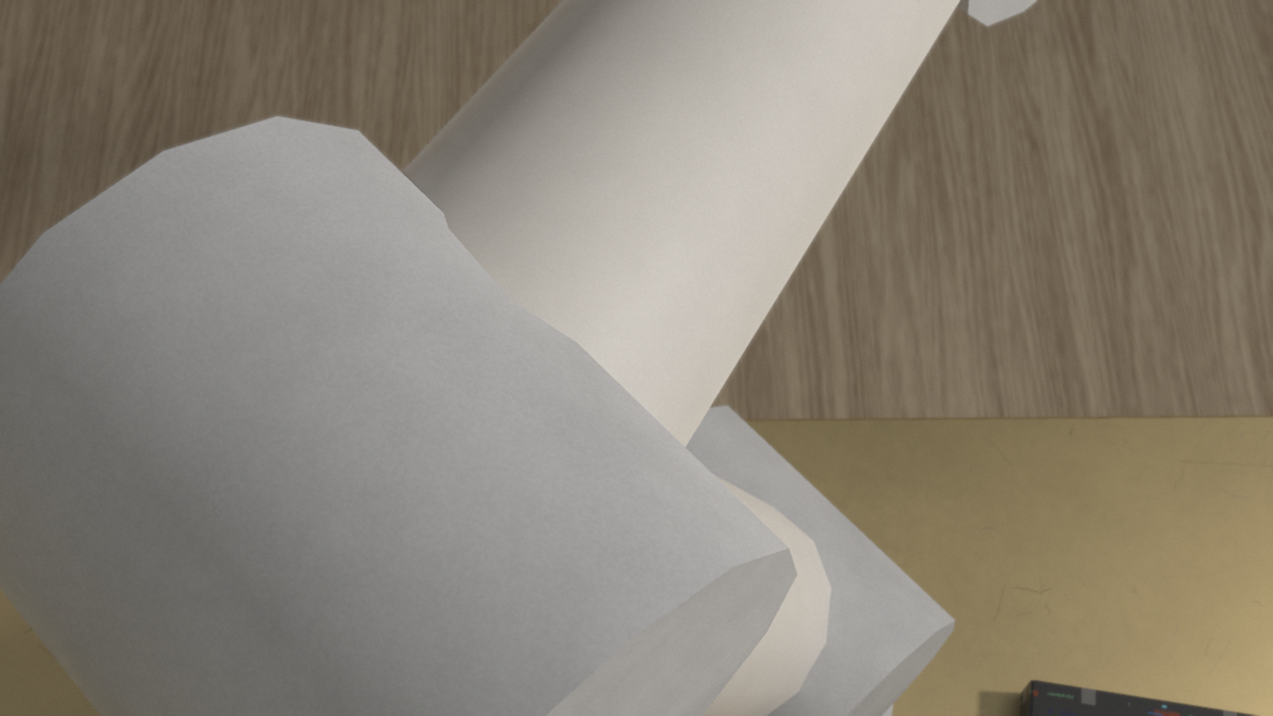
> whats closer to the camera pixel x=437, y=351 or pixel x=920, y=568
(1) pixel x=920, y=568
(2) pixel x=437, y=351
(2)
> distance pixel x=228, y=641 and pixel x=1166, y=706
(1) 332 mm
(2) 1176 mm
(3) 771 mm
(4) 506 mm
(4)
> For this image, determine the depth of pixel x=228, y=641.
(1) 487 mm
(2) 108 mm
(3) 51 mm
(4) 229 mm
(4)
